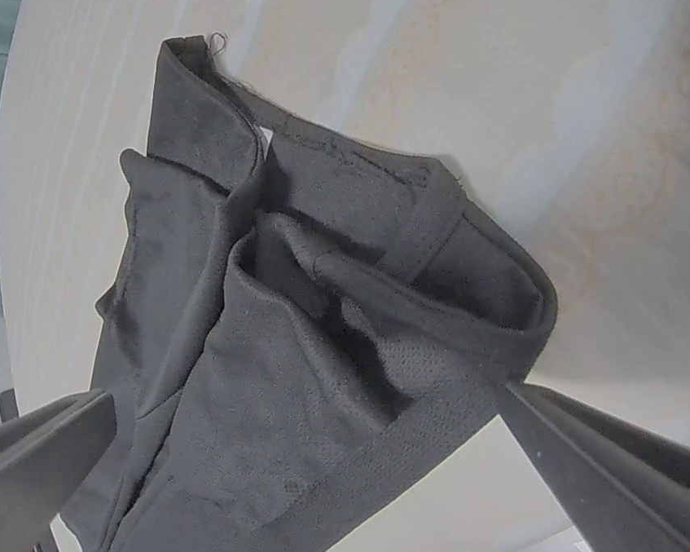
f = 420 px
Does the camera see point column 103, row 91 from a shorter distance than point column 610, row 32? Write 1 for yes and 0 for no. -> 0
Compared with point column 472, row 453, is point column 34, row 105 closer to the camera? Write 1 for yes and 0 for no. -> 0
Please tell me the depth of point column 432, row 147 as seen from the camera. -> Seen from the camera, point column 432, row 147 lies at a depth of 12.3 cm.
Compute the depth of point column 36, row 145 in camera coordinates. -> From where the picture was taken, point column 36, row 145 is about 52.0 cm away.
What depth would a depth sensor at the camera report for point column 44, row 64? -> Point column 44, row 64 has a depth from the camera of 49.9 cm.
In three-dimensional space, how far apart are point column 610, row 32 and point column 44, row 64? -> Measured point to point, point column 610, row 32 and point column 44, row 64 are 72.4 cm apart.
